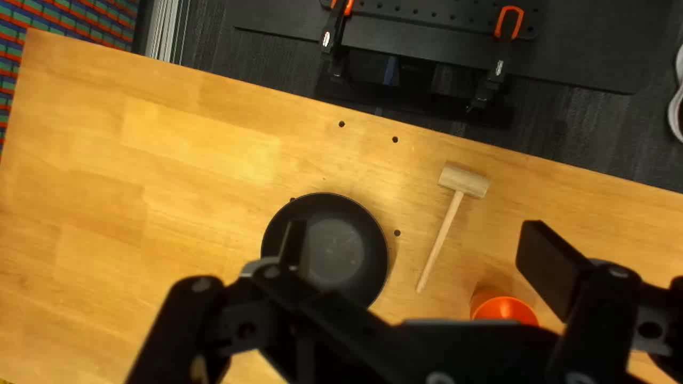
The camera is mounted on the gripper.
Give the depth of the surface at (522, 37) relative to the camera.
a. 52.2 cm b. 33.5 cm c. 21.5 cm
a
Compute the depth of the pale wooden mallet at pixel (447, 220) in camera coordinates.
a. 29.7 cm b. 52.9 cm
b
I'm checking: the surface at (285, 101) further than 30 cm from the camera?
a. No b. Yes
b
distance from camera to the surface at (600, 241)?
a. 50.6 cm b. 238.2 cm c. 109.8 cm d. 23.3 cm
a
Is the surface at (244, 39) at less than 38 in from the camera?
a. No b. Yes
a
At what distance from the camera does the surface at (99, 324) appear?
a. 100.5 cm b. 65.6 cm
b
